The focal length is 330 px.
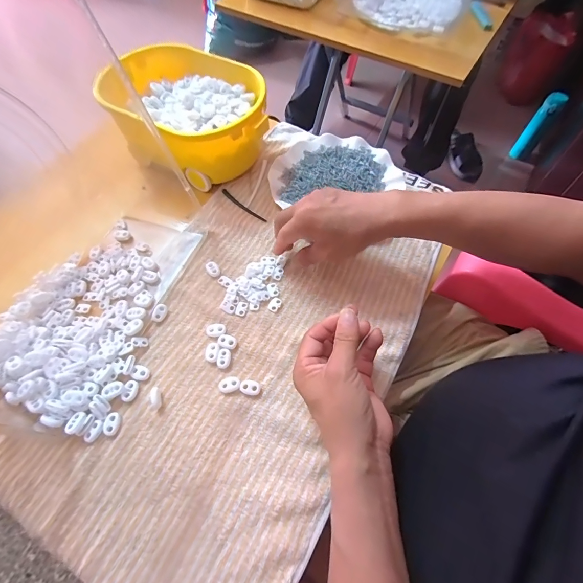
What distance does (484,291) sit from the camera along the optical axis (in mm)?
436

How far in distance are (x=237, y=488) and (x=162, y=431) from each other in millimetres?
95

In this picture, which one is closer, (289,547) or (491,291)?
(289,547)

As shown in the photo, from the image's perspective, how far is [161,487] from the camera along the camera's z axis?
322 mm

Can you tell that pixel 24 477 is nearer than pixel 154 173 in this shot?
Yes

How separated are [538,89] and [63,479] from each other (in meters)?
2.08

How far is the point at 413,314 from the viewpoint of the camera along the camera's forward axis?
395mm

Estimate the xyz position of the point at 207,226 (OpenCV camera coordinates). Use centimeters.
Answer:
(-11.6, -9.0, 46.0)

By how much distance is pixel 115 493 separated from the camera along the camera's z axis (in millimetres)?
321

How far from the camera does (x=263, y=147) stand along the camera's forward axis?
548mm

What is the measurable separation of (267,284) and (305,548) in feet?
0.89

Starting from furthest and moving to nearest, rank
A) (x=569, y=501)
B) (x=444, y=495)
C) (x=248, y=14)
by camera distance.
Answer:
(x=248, y=14) > (x=444, y=495) > (x=569, y=501)

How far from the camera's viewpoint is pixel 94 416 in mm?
346

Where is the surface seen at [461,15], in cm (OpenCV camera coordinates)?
(36.2, -59.0, 71.4)

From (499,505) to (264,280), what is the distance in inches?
12.10

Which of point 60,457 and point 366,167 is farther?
point 366,167

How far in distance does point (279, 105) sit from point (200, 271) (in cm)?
145.7

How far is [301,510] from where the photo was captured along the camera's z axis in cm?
30.9

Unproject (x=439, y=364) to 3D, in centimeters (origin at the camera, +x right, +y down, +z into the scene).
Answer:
(18.7, 9.2, 42.1)

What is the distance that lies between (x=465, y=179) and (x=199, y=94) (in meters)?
1.07

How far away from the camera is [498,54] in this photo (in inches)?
55.09

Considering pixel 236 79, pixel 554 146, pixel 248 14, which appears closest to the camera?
pixel 236 79

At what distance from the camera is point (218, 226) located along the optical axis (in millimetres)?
465
